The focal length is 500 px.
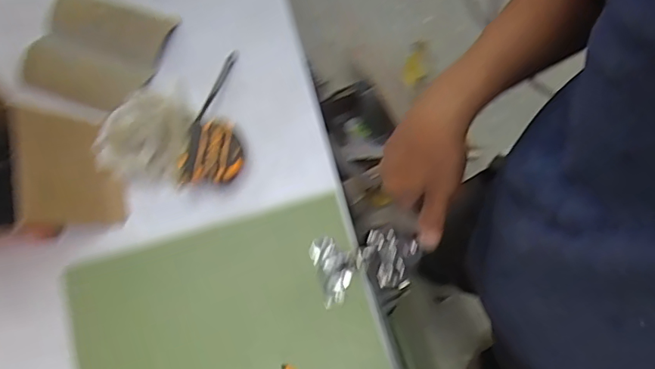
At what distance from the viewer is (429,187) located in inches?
17.86

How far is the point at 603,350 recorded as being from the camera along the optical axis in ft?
1.026

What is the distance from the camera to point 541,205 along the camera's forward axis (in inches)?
13.94

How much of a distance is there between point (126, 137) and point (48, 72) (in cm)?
13.5

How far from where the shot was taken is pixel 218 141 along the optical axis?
0.504 meters

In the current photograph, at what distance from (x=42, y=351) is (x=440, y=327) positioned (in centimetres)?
106.7

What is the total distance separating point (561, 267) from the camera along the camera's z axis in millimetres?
330

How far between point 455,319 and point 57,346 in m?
1.084

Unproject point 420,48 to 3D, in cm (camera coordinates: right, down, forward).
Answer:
(26.7, -39.1, 141.8)

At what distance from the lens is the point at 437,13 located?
5.362 feet

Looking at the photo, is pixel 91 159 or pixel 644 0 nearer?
pixel 644 0

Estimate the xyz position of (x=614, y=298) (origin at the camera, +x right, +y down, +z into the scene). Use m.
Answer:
(0.168, 0.067, 0.291)

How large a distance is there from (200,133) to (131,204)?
105 millimetres

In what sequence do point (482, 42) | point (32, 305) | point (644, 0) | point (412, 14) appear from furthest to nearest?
point (412, 14), point (32, 305), point (482, 42), point (644, 0)

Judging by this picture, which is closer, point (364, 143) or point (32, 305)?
point (32, 305)

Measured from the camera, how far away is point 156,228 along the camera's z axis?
1.710 feet

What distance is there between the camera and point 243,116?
54.1 cm

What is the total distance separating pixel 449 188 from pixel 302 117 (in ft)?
0.680

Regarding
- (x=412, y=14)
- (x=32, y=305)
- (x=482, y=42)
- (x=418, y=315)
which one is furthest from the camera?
(x=412, y=14)

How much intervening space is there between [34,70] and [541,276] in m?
0.548

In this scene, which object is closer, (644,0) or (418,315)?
(644,0)

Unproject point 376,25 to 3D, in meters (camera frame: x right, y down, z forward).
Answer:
(0.152, -0.497, 1.549)

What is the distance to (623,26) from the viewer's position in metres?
0.258
